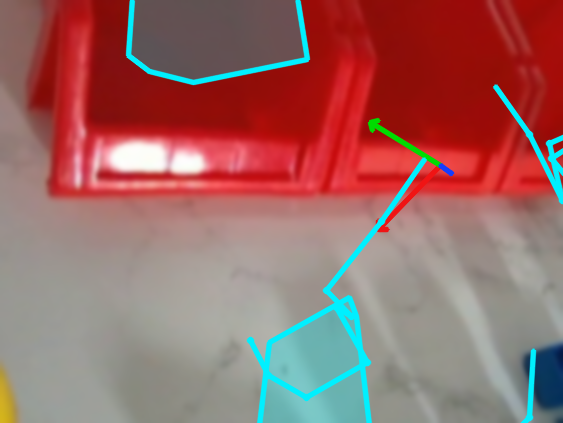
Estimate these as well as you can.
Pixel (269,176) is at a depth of 27.7 cm.
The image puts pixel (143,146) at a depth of 24.2 cm.
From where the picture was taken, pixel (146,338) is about 25.6 cm away.
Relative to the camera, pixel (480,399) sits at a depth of 32.4 cm.
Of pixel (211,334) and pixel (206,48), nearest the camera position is pixel (211,334).
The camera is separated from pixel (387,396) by 29.8 cm.
